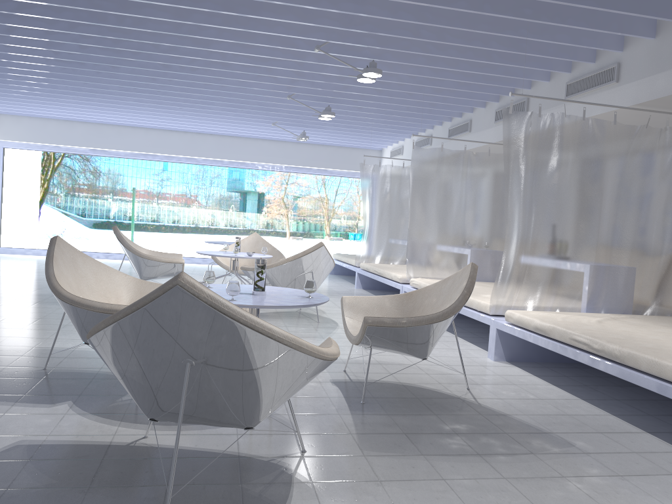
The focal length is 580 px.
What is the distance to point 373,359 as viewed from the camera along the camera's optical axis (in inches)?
160

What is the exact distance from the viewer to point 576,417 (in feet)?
10.0

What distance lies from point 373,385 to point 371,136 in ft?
23.4

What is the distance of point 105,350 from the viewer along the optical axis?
1900 mm

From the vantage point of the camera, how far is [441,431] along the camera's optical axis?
2.71 metres

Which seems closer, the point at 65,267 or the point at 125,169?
the point at 65,267

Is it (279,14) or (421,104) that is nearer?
(279,14)

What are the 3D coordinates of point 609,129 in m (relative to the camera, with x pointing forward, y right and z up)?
(4.41, 2.07, 0.93)

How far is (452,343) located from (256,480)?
10.1 ft

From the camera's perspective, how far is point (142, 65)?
20.5ft

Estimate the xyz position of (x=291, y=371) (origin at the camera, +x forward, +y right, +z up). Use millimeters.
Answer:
(1892, -144, -389)

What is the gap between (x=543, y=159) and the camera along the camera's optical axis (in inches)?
171

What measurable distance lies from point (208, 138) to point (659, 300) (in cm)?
834

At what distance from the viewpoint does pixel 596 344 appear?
3.18 m

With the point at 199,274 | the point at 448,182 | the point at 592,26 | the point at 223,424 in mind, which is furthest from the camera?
the point at 199,274

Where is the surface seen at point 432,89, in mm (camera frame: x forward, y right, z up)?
(6523, 1085, 1821)

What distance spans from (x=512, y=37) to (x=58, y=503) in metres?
4.58

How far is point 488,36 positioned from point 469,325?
2763 mm

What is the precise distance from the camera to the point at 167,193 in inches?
491

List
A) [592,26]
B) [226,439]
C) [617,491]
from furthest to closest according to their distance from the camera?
1. [592,26]
2. [226,439]
3. [617,491]

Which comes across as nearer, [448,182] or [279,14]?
[279,14]

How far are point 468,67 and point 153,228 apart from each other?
345 inches

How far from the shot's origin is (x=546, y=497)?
6.87 feet
